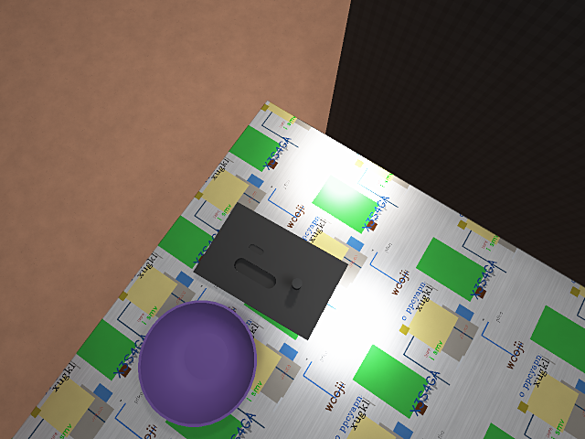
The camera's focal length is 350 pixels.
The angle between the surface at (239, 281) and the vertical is 90°.
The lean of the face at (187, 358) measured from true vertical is 89°.
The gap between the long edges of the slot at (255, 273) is 2 cm.
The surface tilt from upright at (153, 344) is 26°.
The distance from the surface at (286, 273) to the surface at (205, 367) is 16 cm.
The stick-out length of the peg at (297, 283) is 5 cm.
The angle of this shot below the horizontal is 76°.
